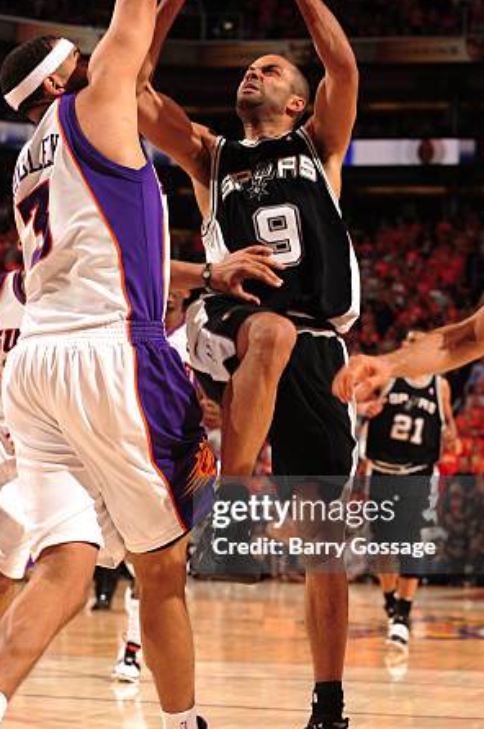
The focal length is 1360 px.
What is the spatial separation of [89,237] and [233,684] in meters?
4.13

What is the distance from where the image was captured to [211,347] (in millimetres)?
4773

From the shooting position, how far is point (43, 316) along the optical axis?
4.08 meters

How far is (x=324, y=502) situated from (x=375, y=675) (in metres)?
3.41

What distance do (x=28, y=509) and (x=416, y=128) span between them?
23.7 meters

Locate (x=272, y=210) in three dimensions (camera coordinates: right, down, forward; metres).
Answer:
(0.11, -0.56, 4.88)

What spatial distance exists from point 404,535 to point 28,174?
324 inches

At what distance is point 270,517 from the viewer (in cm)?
1186

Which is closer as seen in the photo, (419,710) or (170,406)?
(170,406)

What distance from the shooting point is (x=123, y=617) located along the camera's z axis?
11268mm

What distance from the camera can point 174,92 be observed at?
86.5 ft

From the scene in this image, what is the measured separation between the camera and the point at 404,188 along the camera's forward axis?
2740cm

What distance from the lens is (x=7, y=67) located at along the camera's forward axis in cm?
436

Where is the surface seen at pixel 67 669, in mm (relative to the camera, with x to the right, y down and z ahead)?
(-1029, 1803, 8048)

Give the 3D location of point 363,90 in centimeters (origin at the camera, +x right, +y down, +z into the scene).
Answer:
(237, -534, 2635)

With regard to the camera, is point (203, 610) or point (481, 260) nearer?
point (203, 610)

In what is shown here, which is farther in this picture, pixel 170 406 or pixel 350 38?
pixel 350 38

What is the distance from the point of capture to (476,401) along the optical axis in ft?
55.2

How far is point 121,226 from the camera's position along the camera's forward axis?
404 centimetres

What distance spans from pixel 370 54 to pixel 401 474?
1597cm

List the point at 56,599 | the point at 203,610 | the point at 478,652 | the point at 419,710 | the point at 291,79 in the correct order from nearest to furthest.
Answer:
the point at 56,599
the point at 291,79
the point at 419,710
the point at 478,652
the point at 203,610

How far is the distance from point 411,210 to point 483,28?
407 cm

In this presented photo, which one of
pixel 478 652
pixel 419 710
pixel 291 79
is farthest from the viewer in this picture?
pixel 478 652
